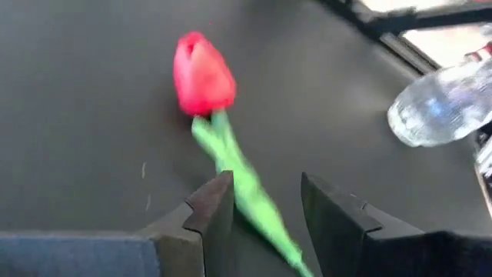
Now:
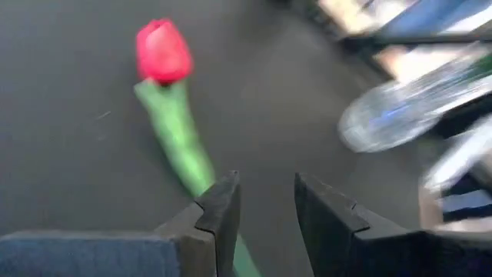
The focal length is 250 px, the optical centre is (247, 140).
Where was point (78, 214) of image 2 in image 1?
out of view
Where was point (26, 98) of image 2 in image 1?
[56, 164]
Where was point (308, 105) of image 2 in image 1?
[357, 106]
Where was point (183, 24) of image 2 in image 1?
[212, 30]
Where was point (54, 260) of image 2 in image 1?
on the gripper
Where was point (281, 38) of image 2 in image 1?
[313, 31]
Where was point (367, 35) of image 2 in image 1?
[402, 16]
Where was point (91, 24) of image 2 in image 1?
[112, 47]
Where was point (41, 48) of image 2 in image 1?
[59, 91]
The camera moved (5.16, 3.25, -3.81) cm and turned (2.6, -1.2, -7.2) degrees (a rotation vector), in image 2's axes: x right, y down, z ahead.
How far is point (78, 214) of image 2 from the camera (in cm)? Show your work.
Same point in image 1: out of view, so can't triangulate
Depth by eye: about 14.5 cm
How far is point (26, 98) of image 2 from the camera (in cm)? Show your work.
Same point in image 1: (56, 164)
Lens distortion: small
Without the rotation = (56, 164) rotated by (-2.6, 1.2, 7.2) degrees = (61, 151)
Shift in y = 151 - 98 = 53 px
Pixels from centre = 151 - 140 = 11 px
Depth = (focal length * move down - pixels from centre * move ahead) / shift = (250 * 3.25 - 11 * (-3.81)) / 53 = (812.5 - (-41.91)) / 53 = 854.41 / 53 = 16.1 cm
